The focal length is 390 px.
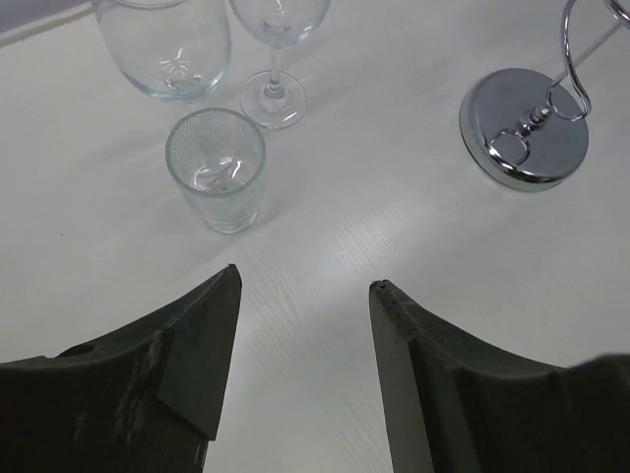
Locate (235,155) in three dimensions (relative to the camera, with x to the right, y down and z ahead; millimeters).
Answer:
(-67, -70, 316)

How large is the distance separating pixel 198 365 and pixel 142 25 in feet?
0.63

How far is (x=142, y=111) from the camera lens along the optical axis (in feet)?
1.26

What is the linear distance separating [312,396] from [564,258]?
0.986 ft

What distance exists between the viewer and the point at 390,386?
4.50 inches

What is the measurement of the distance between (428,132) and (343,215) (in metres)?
0.14

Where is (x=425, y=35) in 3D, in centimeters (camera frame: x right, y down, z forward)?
(13.0, -24.7, 46.0)

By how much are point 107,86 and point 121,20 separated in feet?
0.71

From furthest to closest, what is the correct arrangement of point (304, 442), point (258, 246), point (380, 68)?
point (380, 68) > point (258, 246) > point (304, 442)

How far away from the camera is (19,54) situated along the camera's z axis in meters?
0.38

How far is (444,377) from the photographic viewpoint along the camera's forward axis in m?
0.07

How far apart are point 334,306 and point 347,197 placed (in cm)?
11.1

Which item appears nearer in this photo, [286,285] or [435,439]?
[435,439]

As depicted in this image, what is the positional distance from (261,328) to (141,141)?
0.714 feet

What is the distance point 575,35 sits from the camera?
19.38 inches

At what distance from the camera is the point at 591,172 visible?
0.44 metres

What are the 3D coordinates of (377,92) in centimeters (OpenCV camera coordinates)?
(6.7, -16.6, 42.9)

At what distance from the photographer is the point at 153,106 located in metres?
0.39

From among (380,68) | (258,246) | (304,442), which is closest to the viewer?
(304,442)

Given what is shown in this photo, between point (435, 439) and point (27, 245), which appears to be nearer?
point (435, 439)

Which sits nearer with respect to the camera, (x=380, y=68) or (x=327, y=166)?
(x=327, y=166)

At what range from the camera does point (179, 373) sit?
9.5cm

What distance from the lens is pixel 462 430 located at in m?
0.06
